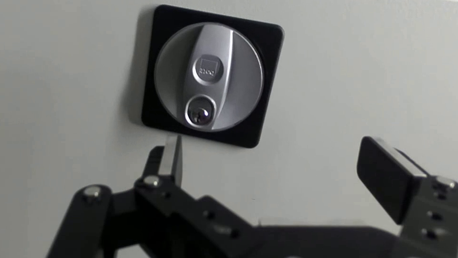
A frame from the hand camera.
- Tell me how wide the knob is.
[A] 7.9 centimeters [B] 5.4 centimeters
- [A] 7.9 centimeters
